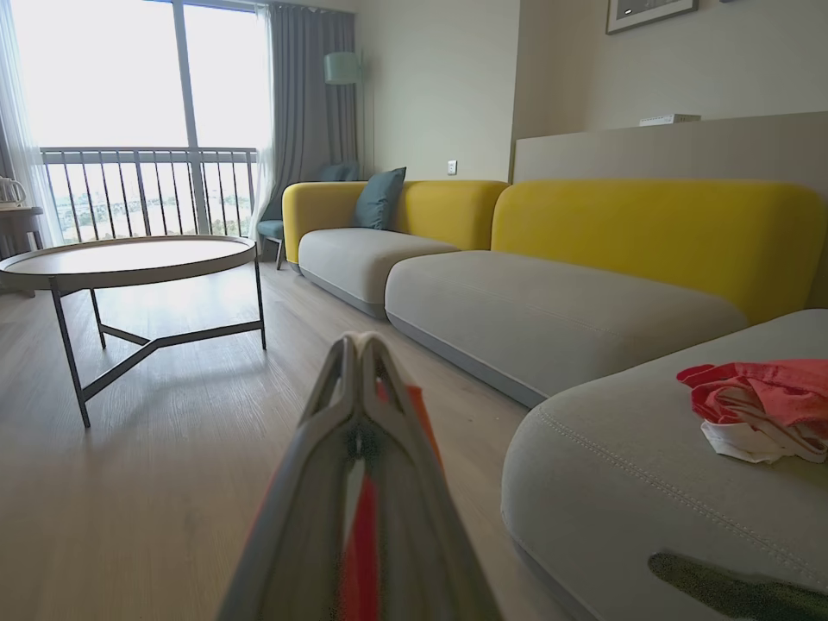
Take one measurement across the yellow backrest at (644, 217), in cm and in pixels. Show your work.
True span ≈ 100.4 cm
Opposite edges: (520, 182), (816, 266)
Span in the image = √((816 − 520)² + (266 − 182)²) = 308 px
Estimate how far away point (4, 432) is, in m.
1.189
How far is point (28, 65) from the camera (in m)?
2.701
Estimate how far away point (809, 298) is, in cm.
114.7
